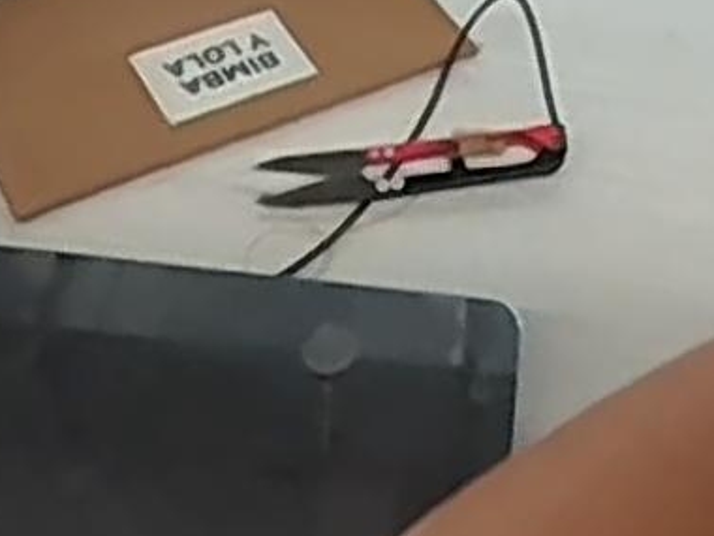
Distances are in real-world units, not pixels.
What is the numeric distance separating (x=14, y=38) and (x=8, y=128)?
0.048m

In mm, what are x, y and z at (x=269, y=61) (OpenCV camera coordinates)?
(-32, -76, 508)

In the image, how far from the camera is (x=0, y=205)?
464 mm

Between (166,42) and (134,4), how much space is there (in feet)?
0.088

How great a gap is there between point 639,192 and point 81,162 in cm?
19.4

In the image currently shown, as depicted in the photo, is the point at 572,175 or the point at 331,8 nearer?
the point at 572,175

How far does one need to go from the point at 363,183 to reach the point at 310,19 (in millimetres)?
86

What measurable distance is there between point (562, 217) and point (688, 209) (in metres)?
0.046

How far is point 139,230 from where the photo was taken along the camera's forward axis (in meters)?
0.455

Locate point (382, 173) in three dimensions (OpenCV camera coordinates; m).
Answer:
(0.009, -0.032, 0.471)

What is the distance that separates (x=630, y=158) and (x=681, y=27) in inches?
2.96

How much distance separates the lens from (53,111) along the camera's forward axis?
0.493 meters

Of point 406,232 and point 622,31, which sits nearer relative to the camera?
point 406,232

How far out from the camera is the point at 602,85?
49.9cm

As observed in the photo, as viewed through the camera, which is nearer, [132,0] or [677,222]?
[677,222]

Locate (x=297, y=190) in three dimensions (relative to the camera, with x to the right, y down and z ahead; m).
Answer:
(-0.020, -0.026, 0.469)

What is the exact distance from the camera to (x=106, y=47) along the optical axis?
0.514 meters

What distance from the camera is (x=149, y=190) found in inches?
18.52

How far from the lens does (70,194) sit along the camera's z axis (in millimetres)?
468

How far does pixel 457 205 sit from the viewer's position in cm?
46.7

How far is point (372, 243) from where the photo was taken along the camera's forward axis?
454 millimetres
